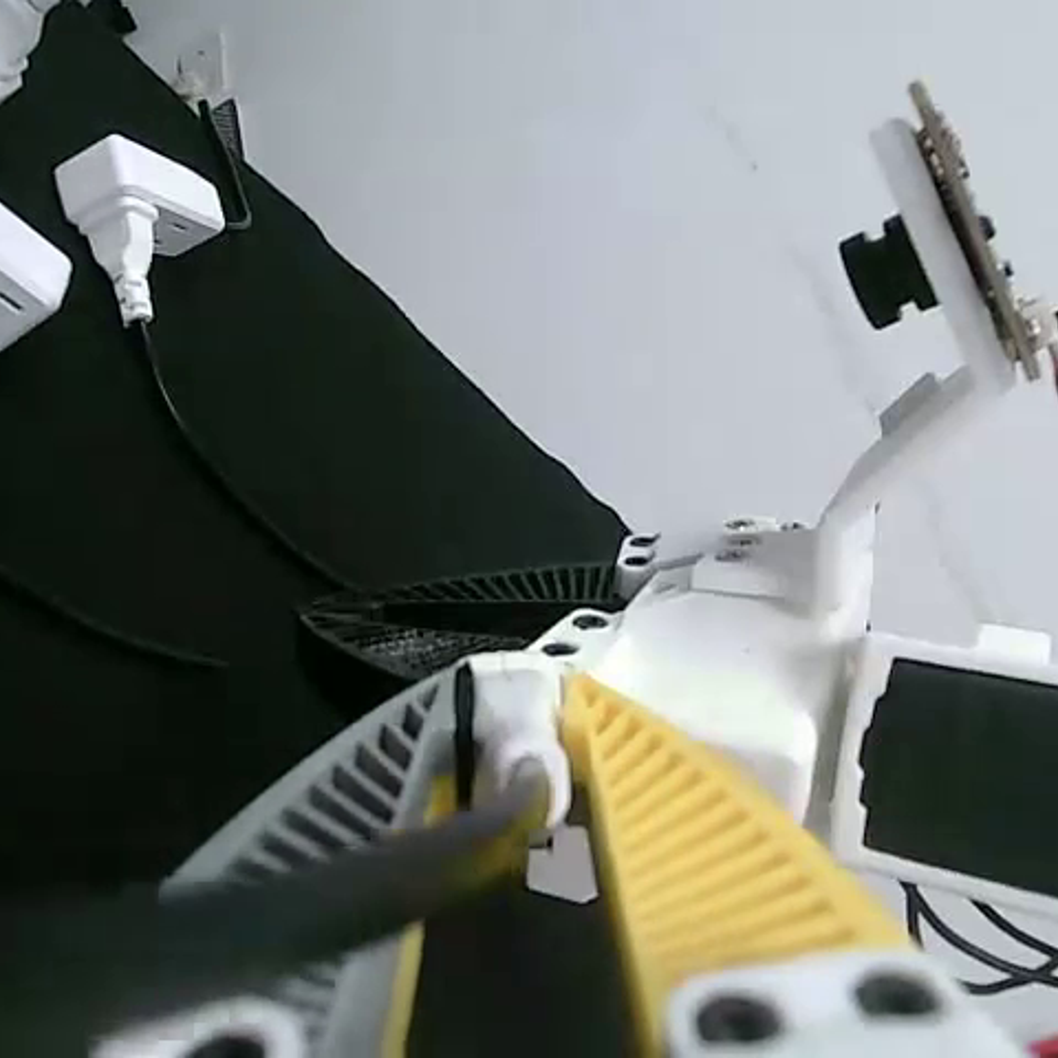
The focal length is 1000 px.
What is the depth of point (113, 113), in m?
0.411
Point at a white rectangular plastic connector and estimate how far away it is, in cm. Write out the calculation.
Position in the image: (113, 170)
Edge pixels: (62, 163), (213, 235)
Size in the image = sqrt((213 - 62)^2 + (235 - 163)^2) = 167 px
Actual size ≈ 5.9 cm
Distance = focal length * actual size / size in the image = 1000 * 5.9 / 167 = 35.3 cm
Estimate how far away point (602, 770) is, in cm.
11.7
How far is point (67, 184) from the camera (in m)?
0.348
